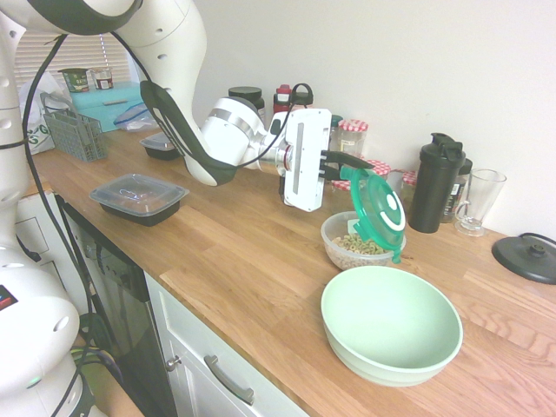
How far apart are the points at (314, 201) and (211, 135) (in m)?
0.233
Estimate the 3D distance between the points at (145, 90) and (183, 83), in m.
0.054
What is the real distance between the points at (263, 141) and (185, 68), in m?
0.245
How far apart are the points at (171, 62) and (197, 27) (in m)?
0.059
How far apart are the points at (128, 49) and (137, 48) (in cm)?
2.4
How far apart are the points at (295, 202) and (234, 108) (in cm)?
21.9
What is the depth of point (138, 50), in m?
0.438
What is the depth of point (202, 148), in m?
0.574
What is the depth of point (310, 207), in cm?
67.7
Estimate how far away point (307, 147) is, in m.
0.647
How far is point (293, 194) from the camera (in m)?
0.694
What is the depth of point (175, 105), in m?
0.492
